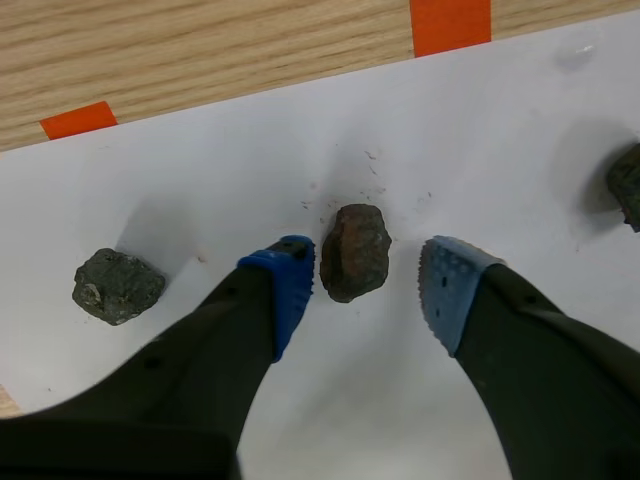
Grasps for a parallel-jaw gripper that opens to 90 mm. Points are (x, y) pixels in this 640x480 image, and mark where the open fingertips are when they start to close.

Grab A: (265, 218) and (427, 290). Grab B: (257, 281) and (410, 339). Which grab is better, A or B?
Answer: A

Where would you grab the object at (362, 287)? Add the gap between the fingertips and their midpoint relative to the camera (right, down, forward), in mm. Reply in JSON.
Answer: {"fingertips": [[287, 237], [415, 268]], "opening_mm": 42, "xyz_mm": [9, 2, 122]}

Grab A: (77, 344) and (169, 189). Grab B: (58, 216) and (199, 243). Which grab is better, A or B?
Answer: A

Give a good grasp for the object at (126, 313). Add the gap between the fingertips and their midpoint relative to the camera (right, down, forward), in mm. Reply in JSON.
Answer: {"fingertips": [[89, 317], [162, 236]], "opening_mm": 40, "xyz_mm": [-62, 10, 121]}

